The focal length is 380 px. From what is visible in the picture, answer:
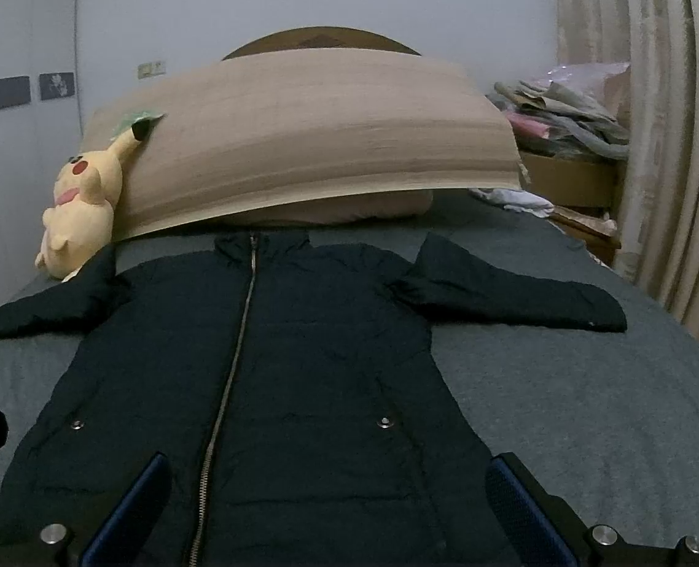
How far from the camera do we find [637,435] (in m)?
0.333

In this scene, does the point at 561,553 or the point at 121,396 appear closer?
the point at 561,553

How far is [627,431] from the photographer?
341 millimetres

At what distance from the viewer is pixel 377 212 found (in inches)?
33.86

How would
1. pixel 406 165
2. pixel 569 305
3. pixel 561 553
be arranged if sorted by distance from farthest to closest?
pixel 406 165
pixel 569 305
pixel 561 553

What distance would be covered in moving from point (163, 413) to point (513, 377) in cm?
41.1

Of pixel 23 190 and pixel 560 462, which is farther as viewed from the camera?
pixel 23 190

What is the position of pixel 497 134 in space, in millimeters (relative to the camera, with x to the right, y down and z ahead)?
(326, -338, 749)

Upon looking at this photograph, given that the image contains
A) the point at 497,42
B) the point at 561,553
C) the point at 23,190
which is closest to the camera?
the point at 561,553

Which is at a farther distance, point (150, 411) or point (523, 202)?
point (523, 202)

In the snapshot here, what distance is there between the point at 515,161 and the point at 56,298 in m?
0.937

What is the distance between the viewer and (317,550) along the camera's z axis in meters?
0.239

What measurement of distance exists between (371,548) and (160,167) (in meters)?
0.822

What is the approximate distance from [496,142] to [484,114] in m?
0.074

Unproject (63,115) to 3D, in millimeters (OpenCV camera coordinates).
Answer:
(-1183, -790, 1167)

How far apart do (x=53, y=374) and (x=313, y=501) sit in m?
0.400

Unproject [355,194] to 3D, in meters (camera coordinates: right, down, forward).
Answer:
(0.014, -0.197, 0.818)

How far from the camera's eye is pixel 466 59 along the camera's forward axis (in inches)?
59.25

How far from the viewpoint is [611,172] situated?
4.075ft

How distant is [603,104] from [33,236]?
232.0 cm

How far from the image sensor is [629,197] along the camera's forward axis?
3.327 feet

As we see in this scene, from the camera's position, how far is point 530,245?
0.810 meters

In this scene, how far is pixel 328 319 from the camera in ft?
1.674
